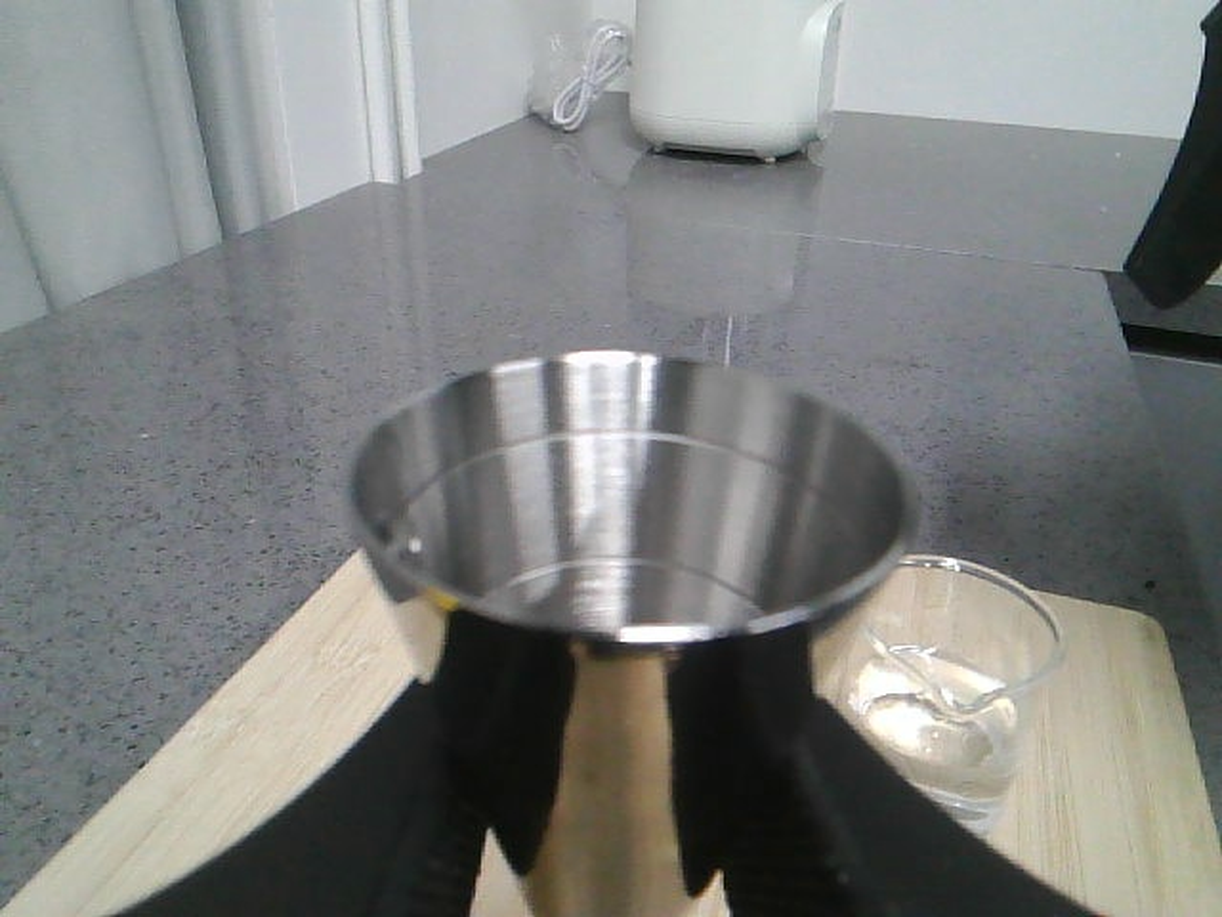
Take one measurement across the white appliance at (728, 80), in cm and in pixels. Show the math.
Actual size ~ 20.9 cm
Opposite edges: (632, 80), (833, 80)
Size in pixels = 833 - 632 = 201 px
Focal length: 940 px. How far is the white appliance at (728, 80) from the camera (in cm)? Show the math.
Distance = focal length * actual size / size in pixels = 940 * 20.9 / 201 = 97.7 cm
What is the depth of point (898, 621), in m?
0.323
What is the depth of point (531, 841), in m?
0.077
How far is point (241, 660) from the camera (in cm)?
32.1
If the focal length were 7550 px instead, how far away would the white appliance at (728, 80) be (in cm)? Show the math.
Distance = focal length * actual size / size in pixels = 7550 * 20.9 / 201 = 785.0 cm
